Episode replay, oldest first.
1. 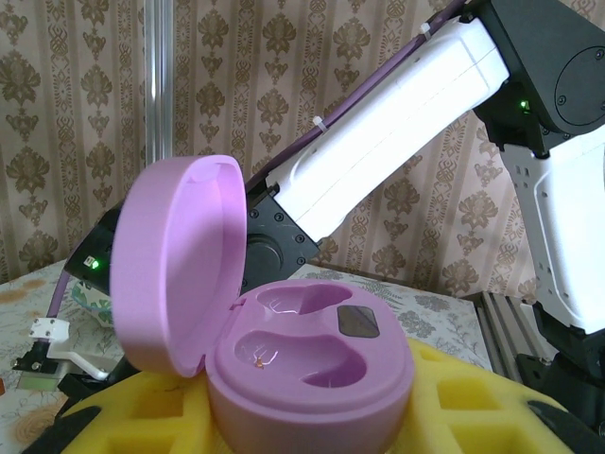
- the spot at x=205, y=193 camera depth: 0.086 m.
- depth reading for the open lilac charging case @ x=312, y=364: 0.070 m.
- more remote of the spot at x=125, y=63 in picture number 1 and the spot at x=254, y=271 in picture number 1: The spot at x=125, y=63 in picture number 1.
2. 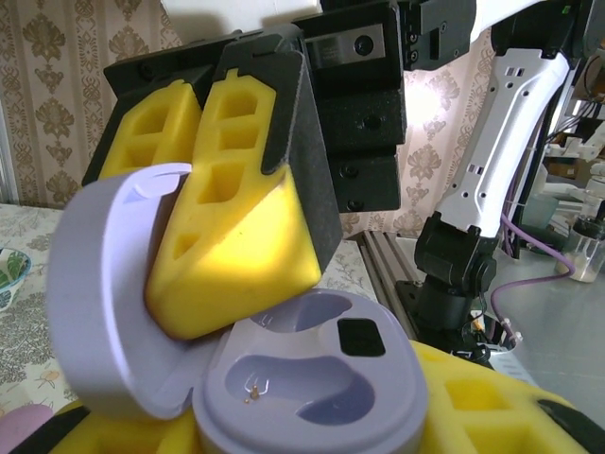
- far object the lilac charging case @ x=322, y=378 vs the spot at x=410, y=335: The spot at x=410, y=335.
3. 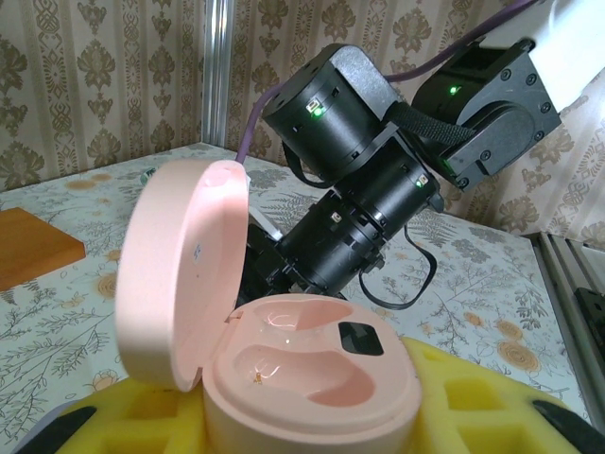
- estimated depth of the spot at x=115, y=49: 0.596 m.
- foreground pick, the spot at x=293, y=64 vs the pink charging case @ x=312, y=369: The pink charging case @ x=312, y=369.
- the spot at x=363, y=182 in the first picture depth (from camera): 0.264 m.
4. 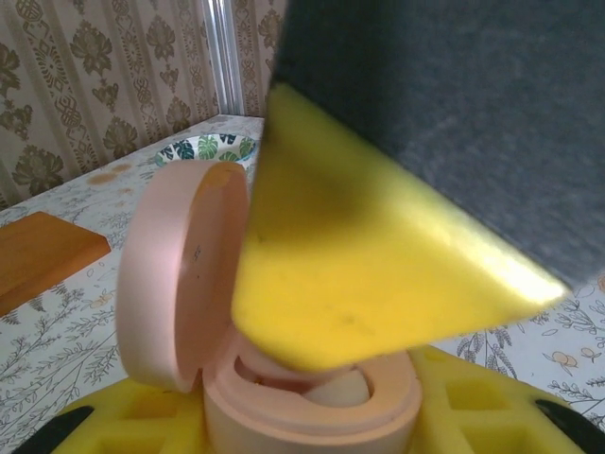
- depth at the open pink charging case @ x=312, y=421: 0.051 m.
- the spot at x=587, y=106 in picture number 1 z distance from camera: 0.248 m.
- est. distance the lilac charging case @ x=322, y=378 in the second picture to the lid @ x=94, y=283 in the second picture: 0.039 m.
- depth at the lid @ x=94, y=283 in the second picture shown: 0.050 m.
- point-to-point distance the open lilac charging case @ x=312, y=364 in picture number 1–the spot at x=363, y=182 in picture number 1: 0.206 m.
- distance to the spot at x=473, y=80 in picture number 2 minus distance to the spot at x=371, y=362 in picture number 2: 0.608 m.
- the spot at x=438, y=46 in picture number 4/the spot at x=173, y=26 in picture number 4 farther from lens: The spot at x=173, y=26 in picture number 4.
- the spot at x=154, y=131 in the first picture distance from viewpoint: 0.804 m.
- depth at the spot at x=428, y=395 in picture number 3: 0.063 m.
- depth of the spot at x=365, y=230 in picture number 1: 0.751 m.
